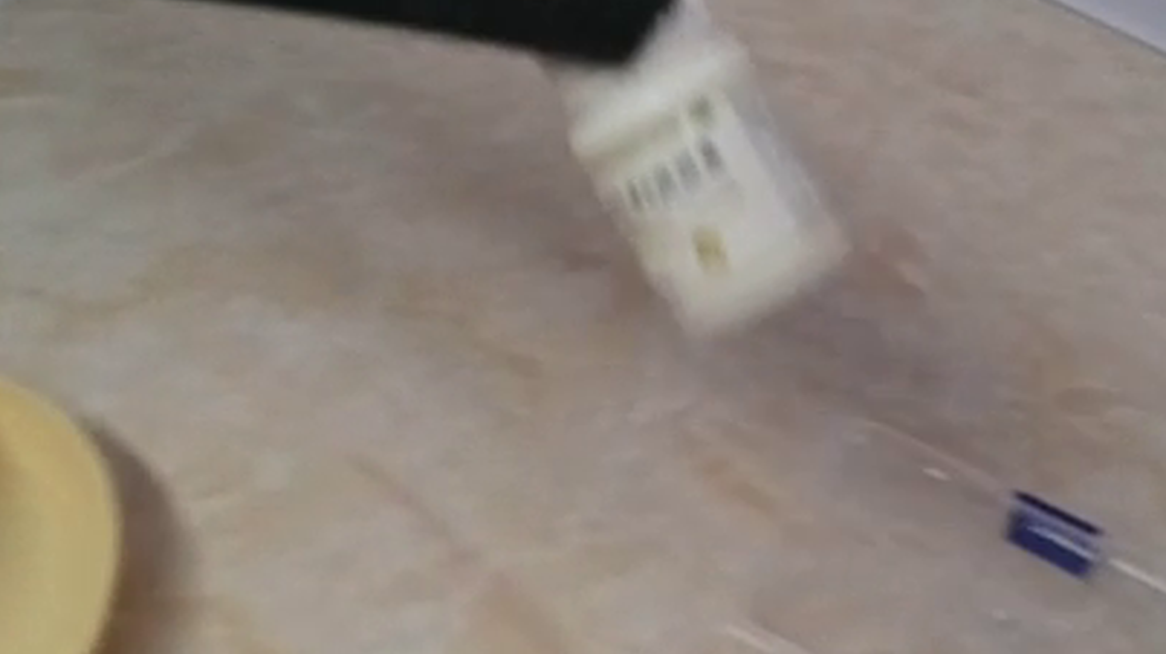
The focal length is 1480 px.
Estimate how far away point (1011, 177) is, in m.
0.557
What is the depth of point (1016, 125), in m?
0.584
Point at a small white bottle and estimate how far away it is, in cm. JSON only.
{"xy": [675, 140], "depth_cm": 22.9}
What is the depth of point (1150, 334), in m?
0.492
